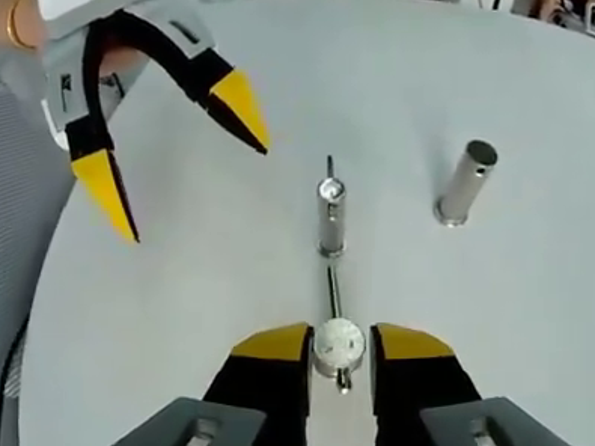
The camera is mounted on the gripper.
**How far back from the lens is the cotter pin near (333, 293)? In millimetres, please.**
189 millimetres

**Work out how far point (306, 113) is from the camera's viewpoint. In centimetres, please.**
26.9 centimetres

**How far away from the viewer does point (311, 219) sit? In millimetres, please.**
216 millimetres

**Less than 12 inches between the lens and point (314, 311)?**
yes

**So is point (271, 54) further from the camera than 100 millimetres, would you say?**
yes

